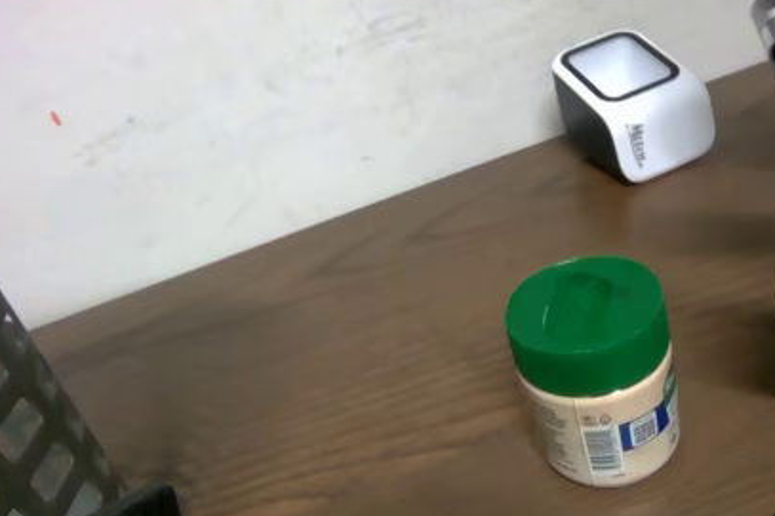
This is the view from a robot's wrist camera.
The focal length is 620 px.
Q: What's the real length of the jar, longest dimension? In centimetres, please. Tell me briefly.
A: 10.1 cm or so.
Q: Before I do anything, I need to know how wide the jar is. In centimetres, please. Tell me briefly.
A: Maybe 6.1 cm.
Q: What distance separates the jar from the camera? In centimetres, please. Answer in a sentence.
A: The jar sits about 24.6 cm away.
